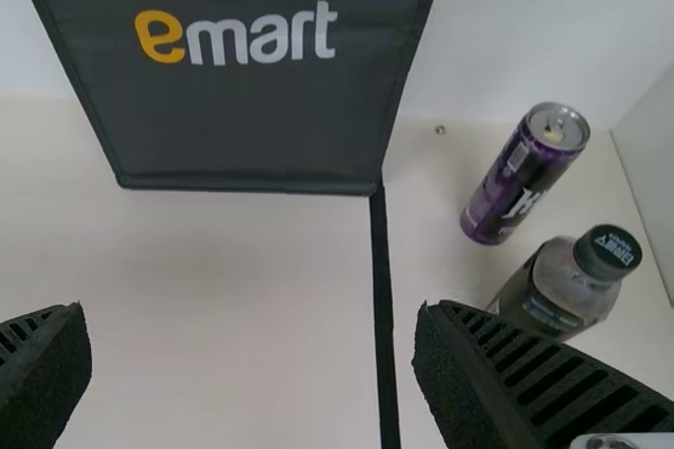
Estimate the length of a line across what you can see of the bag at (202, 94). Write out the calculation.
Actual size ≈ 28.6 cm
Edges: (76, 94), (400, 94)
Apparent size = 400 − 76 = 324 px
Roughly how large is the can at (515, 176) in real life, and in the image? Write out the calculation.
Actual size ≈ 15.7 cm
Edges: (466, 234), (574, 109)
Apparent size = √((574 − 466)² + (234 − 109)²) = 165 px
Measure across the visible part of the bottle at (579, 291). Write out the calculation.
Actual size ≈ 7.0 cm
Edges: (537, 251), (607, 317)
Apparent size = √((607 − 537)² + (317 − 251)²) = 96 px
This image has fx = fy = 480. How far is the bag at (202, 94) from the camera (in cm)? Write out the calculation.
Distance from the camera = focal length × actual size ÷ apparent size = 480 × 28.6 ÷ 324 = 42.4 cm
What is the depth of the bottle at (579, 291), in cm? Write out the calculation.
Distance from the camera = focal length × actual size ÷ apparent size = 480 × 7.0 ÷ 96 = 35.0 cm
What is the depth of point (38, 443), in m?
0.088
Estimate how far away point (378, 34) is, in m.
0.367
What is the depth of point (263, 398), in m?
0.439
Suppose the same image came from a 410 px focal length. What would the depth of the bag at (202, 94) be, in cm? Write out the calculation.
Distance from the camera = focal length × actual size ÷ apparent size = 410 × 28.6 ÷ 324 = 36.2 cm
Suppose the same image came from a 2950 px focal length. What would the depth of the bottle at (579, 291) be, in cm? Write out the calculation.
Distance from the camera = focal length × actual size ÷ apparent size = 2950 × 7.0 ÷ 96 = 215.1 cm
